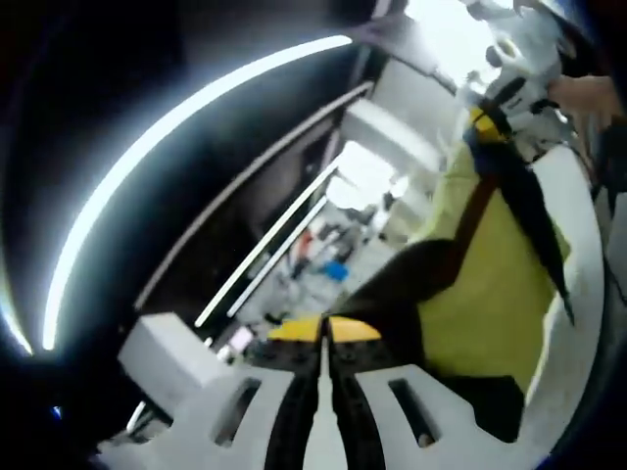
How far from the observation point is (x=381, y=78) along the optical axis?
378.7 centimetres

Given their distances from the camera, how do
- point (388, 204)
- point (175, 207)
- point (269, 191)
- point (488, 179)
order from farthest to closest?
point (269, 191) > point (388, 204) > point (175, 207) > point (488, 179)

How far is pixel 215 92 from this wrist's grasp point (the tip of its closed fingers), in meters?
1.700

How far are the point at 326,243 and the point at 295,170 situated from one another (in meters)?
2.090

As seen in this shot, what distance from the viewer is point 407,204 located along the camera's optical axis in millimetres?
3024

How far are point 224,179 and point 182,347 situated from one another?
252.9 cm

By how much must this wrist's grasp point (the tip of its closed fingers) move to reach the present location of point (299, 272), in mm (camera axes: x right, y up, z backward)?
(-643, -1227, -5898)

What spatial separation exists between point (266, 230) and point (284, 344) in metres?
4.975

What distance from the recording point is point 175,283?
101.81 inches

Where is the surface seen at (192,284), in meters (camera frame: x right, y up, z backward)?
(-2.295, -0.986, -3.116)

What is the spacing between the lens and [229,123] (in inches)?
82.78

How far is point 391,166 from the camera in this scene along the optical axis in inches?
176.10

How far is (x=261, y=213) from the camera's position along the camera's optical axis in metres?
4.090

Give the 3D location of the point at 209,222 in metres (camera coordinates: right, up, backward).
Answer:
(-1.528, 0.087, -2.557)

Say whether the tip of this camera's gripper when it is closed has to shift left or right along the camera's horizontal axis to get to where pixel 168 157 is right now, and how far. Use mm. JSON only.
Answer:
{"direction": "left", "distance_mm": 1570}

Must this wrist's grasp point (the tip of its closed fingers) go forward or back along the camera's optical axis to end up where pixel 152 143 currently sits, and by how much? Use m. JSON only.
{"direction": "forward", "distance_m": 0.862}

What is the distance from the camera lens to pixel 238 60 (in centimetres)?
151.1

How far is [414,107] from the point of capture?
3.805 meters

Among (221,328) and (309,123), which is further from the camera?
(221,328)

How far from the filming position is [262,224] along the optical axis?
173.56 inches

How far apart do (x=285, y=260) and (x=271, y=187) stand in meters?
3.160

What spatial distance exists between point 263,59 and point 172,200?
6.042 feet

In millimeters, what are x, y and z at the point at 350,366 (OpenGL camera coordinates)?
(11, -50, -64)

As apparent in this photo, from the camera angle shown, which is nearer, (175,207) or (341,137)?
(175,207)

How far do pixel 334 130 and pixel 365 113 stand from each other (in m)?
0.914

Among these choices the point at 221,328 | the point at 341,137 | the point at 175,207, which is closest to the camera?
the point at 175,207
